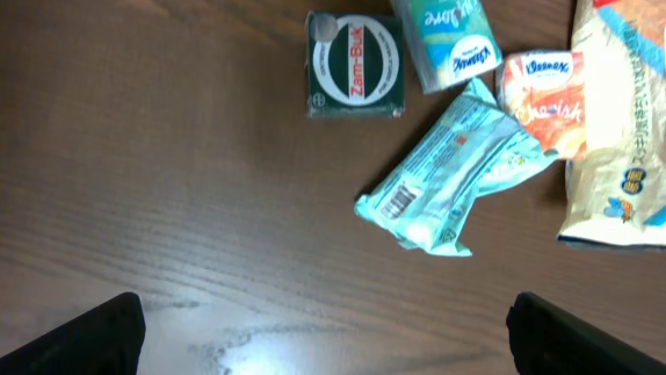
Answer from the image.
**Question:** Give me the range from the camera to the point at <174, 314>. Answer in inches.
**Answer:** 9.9 in from the camera.

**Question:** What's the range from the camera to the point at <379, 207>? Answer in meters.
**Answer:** About 0.250 m from the camera.

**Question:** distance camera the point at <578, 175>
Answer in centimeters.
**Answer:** Somewhere near 25.6 cm.

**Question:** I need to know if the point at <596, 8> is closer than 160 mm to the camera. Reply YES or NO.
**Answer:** NO

